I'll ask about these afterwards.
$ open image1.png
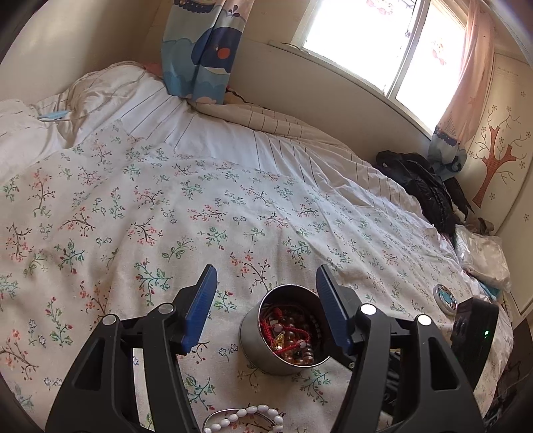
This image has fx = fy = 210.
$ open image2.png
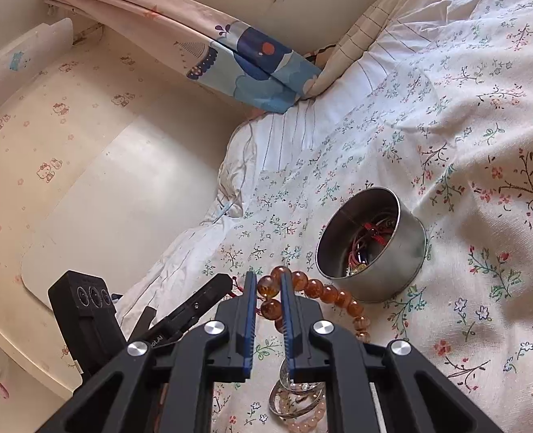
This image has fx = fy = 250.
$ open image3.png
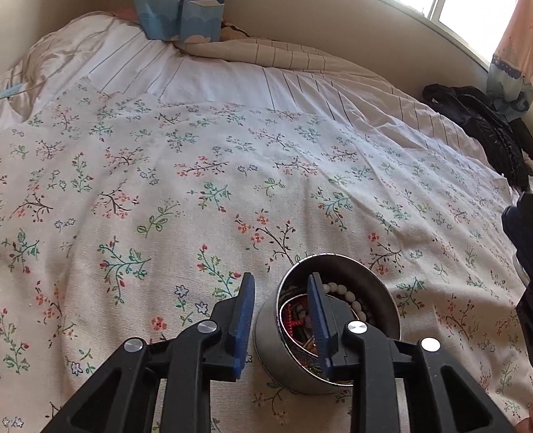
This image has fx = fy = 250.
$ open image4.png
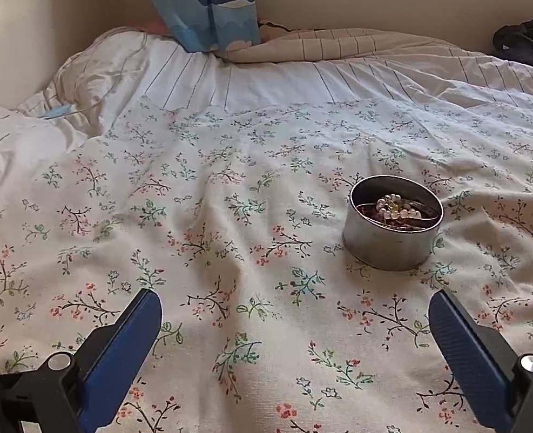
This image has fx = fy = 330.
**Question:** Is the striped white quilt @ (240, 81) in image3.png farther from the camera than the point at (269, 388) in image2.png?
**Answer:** Yes

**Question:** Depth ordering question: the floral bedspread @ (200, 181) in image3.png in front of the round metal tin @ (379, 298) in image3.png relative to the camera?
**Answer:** No

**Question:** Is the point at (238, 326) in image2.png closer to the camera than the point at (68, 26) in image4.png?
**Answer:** Yes

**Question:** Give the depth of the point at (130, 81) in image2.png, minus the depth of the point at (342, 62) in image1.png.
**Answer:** 0.189 m

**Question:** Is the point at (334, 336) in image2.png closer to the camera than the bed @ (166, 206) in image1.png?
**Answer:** Yes

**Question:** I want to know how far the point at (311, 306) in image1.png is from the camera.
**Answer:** 0.228 m

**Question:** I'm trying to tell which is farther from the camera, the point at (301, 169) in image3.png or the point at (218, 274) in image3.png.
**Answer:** The point at (301, 169) in image3.png

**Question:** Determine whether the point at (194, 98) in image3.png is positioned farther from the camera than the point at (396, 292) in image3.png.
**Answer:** Yes

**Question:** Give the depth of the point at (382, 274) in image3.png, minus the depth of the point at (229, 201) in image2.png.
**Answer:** -0.678 m

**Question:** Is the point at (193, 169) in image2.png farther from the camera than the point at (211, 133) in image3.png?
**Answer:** Yes

